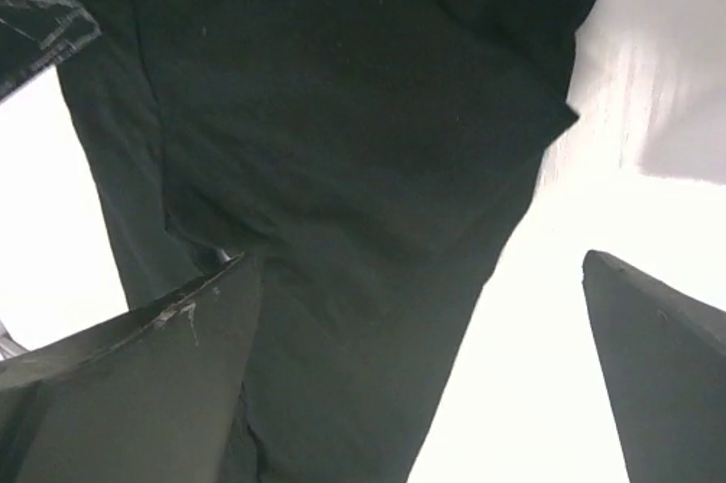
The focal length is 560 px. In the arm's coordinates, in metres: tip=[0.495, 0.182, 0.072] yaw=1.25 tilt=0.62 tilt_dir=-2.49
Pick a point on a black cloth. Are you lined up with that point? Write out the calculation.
Black cloth: at (320, 88)
Going straight down, the gripper lands at: (509, 166)
Error right in the image ≈ -0.076 m
Error up in the image ≈ 0.017 m
Image right, in the arm's axes = (cos(yaw), sin(yaw)) = (cos(1.25), sin(1.25)) = (0.315, 0.949)
Image up, in the arm's axes = (-sin(yaw), cos(yaw)) = (-0.949, 0.315)
Move = error right × image right + error up × image up = -0.076 × (0.315, 0.949) + 0.017 × (-0.949, 0.315) = (-0.040, -0.067) m
Target = tip + move = (0.495, 0.182) + (-0.040, -0.067) = (0.455, 0.115) m
Distance to move = √((-0.040)² + (-0.067)²) = 0.078 m
Lined up (within 0.02 m)? 0.078 ≥ 0.02, so no
